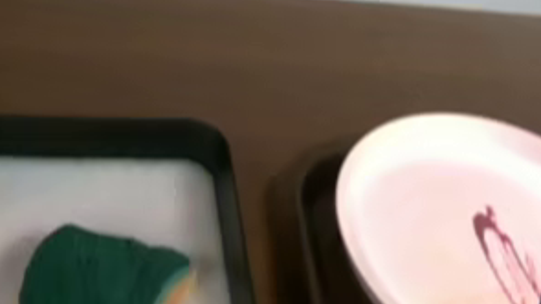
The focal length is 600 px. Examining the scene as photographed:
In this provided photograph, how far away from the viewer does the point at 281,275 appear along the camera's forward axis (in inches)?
12.59

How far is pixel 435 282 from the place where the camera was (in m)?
0.325

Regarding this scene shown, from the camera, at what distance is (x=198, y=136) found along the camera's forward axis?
0.364 meters

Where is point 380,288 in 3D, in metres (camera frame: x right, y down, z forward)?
(0.053, 0.066, 0.301)

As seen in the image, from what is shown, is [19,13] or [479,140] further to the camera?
[19,13]

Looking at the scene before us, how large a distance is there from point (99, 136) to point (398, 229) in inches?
7.22

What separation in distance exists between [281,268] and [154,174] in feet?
0.300

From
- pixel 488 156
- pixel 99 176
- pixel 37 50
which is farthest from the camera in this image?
pixel 37 50

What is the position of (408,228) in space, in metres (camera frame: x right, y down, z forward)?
(0.078, 0.043, 0.348)

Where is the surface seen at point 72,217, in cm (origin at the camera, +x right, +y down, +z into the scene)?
(-10.5, 3.4, 31.6)

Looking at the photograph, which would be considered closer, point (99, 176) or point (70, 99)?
point (99, 176)

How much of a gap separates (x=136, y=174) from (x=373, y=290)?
14.8cm

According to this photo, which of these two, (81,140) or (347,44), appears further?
(347,44)

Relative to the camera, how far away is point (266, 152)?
1.319 feet

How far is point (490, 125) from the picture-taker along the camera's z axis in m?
0.398

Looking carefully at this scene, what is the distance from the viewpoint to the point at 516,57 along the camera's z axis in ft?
1.900

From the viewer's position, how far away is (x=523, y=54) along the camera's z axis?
1.935 feet

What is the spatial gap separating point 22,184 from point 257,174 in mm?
140

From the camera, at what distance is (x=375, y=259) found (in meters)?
0.326

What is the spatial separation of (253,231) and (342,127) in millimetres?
131

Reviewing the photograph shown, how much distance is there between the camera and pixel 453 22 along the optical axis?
24.57 inches

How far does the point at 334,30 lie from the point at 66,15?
249 millimetres

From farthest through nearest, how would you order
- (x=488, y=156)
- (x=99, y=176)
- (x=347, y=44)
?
(x=347, y=44) → (x=488, y=156) → (x=99, y=176)
